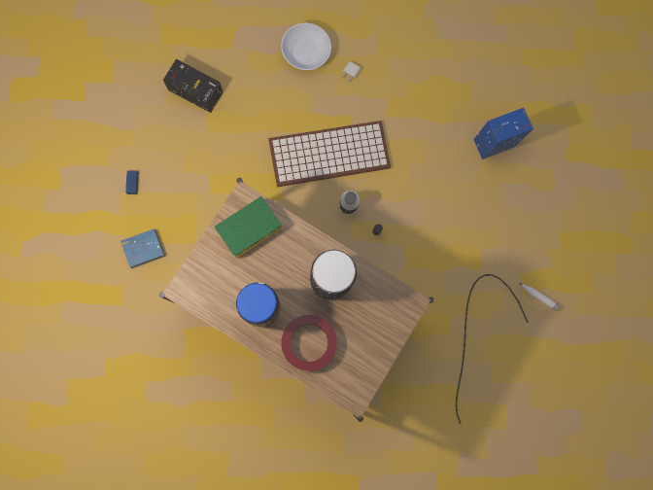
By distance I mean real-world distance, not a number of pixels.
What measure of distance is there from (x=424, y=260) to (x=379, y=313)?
391 mm

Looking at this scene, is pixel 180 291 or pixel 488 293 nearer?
pixel 180 291

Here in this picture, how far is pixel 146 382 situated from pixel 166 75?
76.3 cm

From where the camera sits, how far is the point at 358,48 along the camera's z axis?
1.872m

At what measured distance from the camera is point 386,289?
4.743 ft

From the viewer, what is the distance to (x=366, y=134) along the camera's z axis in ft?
5.970

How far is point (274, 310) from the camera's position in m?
1.301

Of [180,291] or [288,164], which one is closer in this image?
[180,291]

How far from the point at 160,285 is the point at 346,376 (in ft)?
1.937

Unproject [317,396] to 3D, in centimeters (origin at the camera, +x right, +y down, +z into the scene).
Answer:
(-2.2, 37.5, 172.3)

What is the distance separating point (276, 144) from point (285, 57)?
230mm

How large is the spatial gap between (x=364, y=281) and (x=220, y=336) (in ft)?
1.562

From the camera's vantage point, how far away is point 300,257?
4.759 ft

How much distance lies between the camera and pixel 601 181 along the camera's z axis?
1.836 meters

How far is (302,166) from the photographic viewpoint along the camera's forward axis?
179.7 cm

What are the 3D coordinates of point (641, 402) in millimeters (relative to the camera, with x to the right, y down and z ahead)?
(814, 406, 1746)

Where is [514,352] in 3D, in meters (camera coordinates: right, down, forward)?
(0.483, 0.276, 1.756)

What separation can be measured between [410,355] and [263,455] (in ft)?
1.428

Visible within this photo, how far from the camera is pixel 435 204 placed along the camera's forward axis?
5.939 ft

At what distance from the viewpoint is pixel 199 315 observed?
1425 mm
